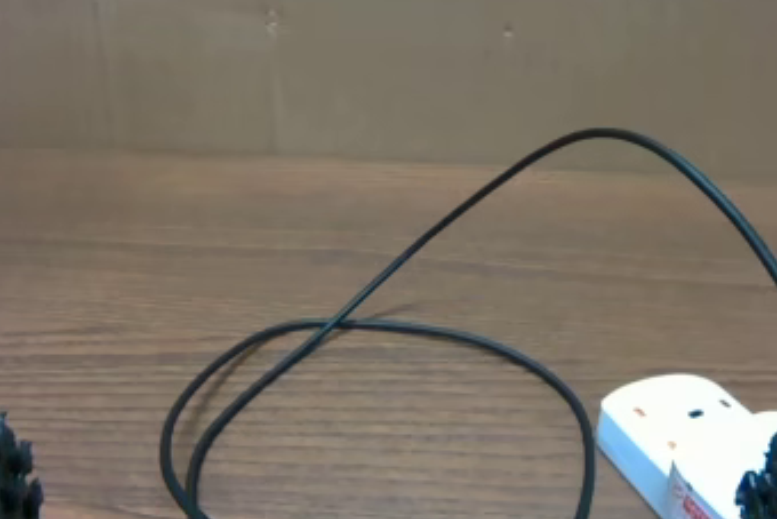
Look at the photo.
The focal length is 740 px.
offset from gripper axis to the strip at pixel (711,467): right by 113 millimeters / down by 136 millimeters
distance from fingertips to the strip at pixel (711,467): 224 millimeters
